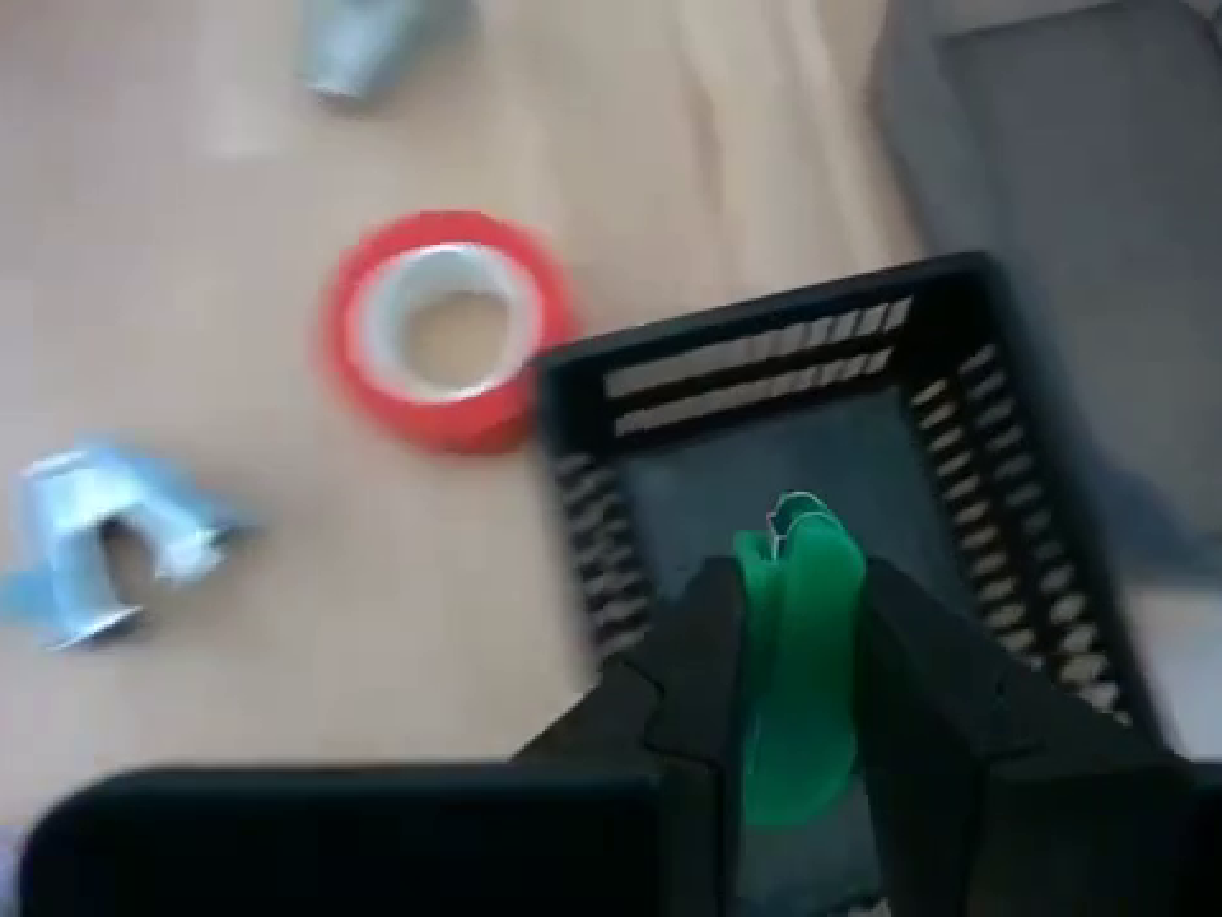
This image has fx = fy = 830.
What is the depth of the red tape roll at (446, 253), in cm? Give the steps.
Real span ≈ 5.9 cm
Edges: (392, 428), (496, 221)
Span in pixels = √((496 - 392)² + (428 - 221)²) = 232 px
Distance = focal length · real span / span in pixels = 830 · 5.9 / 232 = 21.1 cm
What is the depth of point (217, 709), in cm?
20.6
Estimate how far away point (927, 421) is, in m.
0.224
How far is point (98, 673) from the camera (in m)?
0.206
